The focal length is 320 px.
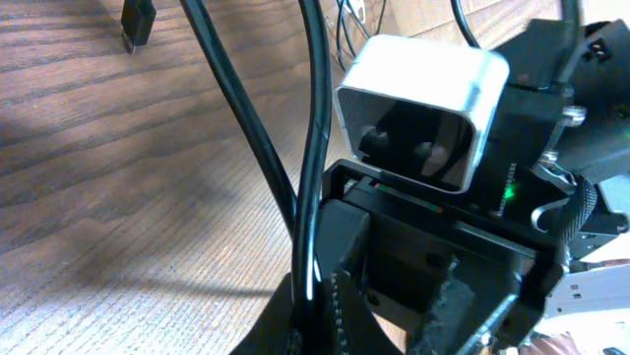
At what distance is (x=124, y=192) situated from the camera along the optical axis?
0.156 metres

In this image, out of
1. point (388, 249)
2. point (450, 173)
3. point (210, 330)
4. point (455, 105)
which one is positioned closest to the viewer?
point (455, 105)

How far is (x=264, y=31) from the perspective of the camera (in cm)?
28.9

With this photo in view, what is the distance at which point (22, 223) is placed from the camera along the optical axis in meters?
0.120

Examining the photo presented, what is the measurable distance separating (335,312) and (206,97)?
0.598ft

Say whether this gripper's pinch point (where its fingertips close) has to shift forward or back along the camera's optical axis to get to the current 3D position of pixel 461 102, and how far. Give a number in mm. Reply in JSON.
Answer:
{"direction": "back", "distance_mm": 20}

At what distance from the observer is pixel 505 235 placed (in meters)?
0.121

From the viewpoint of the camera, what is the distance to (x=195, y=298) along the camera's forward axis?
17.8 cm

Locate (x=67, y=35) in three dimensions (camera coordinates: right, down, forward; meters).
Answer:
(-0.115, -0.066, 0.146)

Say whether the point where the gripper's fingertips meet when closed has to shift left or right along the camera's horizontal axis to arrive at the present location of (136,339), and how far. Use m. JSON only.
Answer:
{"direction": "left", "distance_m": 0.083}

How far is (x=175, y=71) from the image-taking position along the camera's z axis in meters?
0.196

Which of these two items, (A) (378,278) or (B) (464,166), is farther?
(A) (378,278)

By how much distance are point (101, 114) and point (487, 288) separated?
180 millimetres

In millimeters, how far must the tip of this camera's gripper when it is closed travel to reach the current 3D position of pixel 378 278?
59

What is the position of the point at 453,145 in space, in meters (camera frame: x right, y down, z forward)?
(0.038, -0.009, 0.089)

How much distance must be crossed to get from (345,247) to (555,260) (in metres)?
0.075

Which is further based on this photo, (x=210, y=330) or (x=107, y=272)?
(x=210, y=330)

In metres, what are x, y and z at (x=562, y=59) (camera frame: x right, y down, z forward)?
(0.066, -0.032, 0.085)

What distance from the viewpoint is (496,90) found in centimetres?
7.7

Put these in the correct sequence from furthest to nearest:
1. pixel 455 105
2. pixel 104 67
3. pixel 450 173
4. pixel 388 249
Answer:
pixel 104 67
pixel 388 249
pixel 450 173
pixel 455 105

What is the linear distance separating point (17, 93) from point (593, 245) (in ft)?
1.034

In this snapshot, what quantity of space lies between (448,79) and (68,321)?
0.163 metres

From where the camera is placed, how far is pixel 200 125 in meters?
0.205

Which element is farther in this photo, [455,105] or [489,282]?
[489,282]

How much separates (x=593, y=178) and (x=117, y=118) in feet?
0.800

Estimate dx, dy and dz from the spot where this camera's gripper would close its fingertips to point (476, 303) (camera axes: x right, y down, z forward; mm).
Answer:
(52, 7, 7)

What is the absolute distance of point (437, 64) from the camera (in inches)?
3.20
